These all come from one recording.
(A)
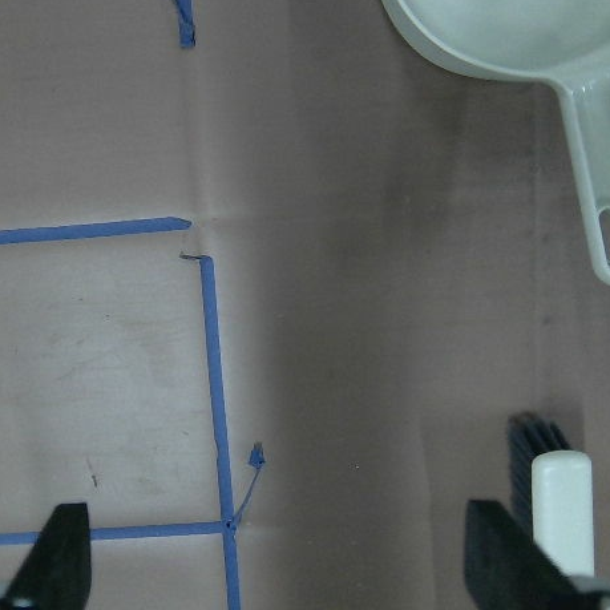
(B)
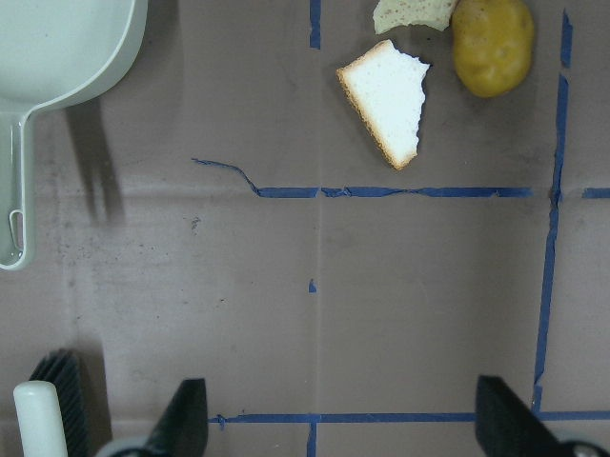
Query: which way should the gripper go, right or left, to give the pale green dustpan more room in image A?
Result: Left.
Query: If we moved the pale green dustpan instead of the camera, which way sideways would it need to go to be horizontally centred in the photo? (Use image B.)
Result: Right.
